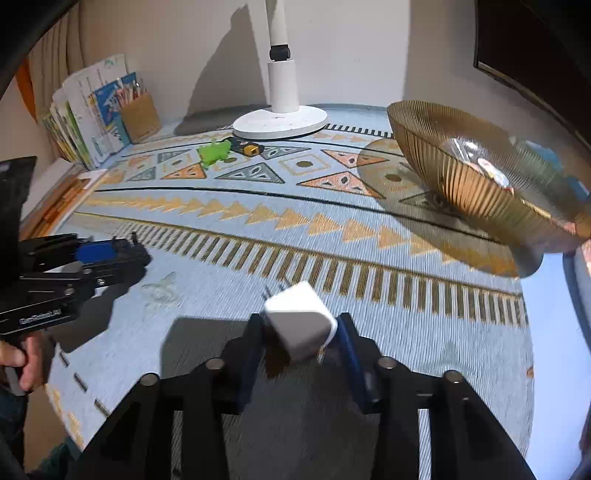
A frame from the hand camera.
i need the depth for the white plug charger seen at column 296, row 327
around 103 mm
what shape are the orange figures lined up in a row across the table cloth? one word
Triangles
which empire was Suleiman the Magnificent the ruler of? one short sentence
He ruled the Ottoman Empire.
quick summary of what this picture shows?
A gripper holds a small white object over a table with a patterned cloth, with a large gold bowl, a white stand base, a pen holder and some books or papers around it, and another gripper and part of a hand at the left.
Under 200 mm from the camera, the gold bowl seen at column 480, row 177?
yes
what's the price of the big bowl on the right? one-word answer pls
Unknown
how far between pixel column 296, row 200 and pixel column 282, row 193
around 18 mm
What's the distance to the cork pen holder seen at column 140, row 116 from the camera position?
around 380 mm
